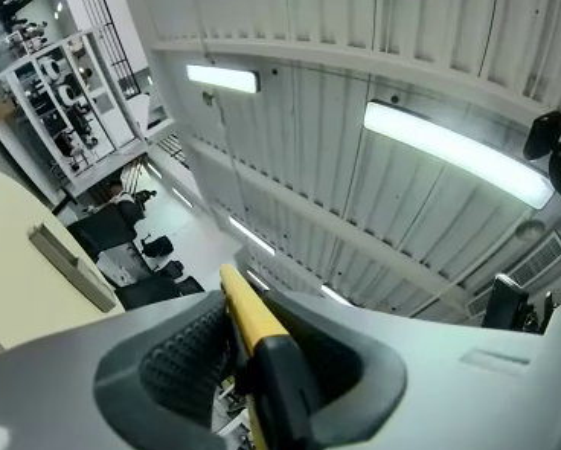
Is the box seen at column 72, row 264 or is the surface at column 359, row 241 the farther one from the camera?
The surface at column 359, row 241 is farther.
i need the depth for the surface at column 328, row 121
Roughly 2.03 m.
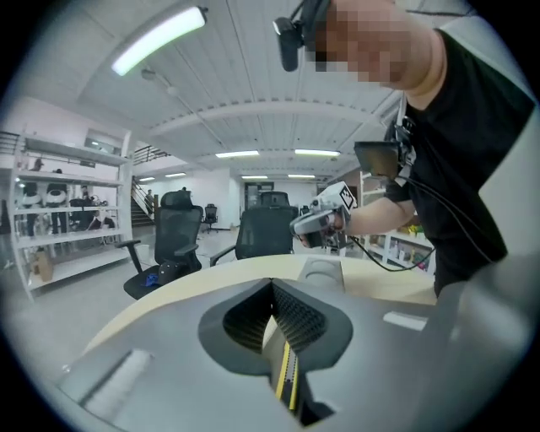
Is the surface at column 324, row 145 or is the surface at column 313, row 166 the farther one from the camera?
The surface at column 313, row 166 is farther.
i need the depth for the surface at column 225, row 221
Roughly 5.12 m.
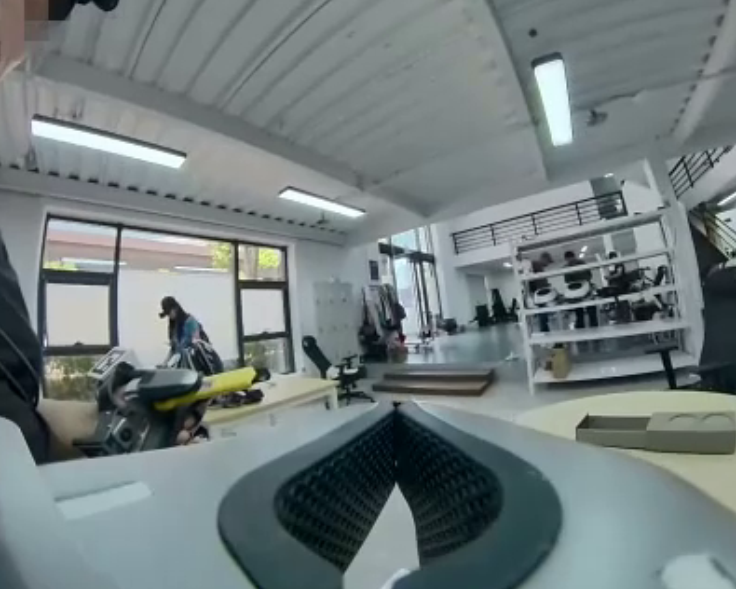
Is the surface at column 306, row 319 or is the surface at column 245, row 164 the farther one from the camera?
The surface at column 306, row 319 is farther.
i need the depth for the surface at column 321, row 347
Roughly 4.46 m.
